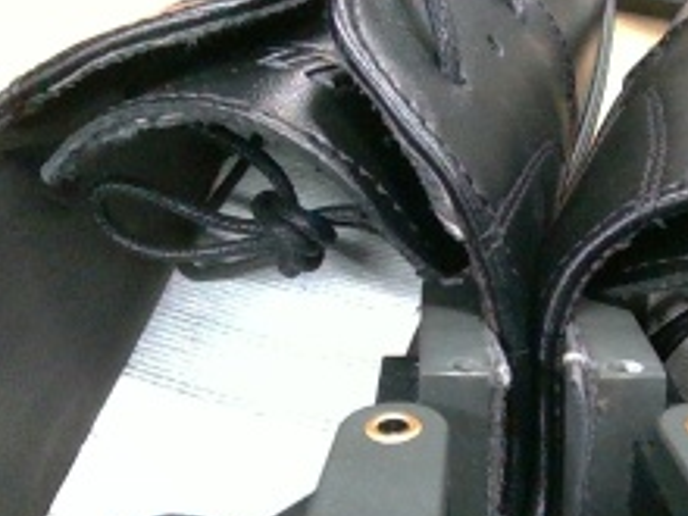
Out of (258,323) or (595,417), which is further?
(258,323)

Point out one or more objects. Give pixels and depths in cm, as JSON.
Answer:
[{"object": "shoes", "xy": [533, 173], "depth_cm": 9.9}]

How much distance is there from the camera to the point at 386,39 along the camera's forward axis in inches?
3.48

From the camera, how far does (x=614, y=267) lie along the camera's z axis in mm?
87

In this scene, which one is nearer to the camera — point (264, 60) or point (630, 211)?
point (630, 211)

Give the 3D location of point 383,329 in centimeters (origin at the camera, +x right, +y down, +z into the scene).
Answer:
(1.3, 2.3, 22.0)

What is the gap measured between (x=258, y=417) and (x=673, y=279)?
157 mm

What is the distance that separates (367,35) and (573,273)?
3.9 centimetres

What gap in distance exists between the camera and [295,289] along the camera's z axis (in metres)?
0.234

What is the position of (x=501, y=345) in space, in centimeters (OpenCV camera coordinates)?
(2.0, 1.1, 8.3)

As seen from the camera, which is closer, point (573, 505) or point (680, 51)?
point (573, 505)

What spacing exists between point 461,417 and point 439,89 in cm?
4.3

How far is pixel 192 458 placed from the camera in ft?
0.698

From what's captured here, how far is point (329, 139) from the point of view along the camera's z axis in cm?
9.1

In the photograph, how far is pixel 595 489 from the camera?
0.241 ft

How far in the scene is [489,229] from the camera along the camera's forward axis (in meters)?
0.084

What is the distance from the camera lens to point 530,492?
0.276 ft
